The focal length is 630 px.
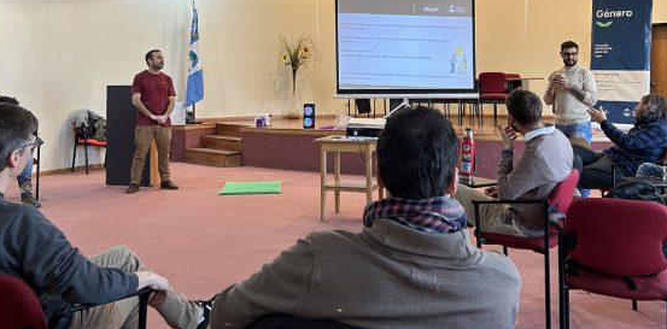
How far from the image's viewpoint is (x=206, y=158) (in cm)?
891

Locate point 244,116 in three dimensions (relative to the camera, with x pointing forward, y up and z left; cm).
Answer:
(1083, 83, 153)

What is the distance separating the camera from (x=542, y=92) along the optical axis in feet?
34.0

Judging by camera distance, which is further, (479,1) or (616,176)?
(479,1)

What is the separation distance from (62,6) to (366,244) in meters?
8.17

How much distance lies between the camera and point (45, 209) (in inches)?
230

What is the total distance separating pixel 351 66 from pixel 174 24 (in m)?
4.70

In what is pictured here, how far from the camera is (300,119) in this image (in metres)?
10.5

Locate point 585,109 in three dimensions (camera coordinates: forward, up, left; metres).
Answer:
(5.20, 0.47, -2.14)

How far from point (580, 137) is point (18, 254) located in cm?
456

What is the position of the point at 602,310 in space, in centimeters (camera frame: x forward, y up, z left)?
(307, -73, -134)

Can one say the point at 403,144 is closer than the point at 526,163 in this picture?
Yes

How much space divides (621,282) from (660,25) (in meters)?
8.47

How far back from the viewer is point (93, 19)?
8.57 m

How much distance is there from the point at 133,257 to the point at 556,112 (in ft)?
13.8

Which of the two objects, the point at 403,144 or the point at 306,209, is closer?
the point at 403,144

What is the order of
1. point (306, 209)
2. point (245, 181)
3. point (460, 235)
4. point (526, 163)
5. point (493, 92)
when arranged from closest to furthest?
1. point (460, 235)
2. point (526, 163)
3. point (306, 209)
4. point (245, 181)
5. point (493, 92)

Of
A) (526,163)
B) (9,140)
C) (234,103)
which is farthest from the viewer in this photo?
(234,103)

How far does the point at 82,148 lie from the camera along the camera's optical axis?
27.6ft

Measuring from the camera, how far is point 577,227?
2383 millimetres

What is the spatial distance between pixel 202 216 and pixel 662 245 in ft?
13.0

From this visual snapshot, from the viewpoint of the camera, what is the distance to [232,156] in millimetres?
8723

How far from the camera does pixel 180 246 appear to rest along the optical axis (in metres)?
4.42
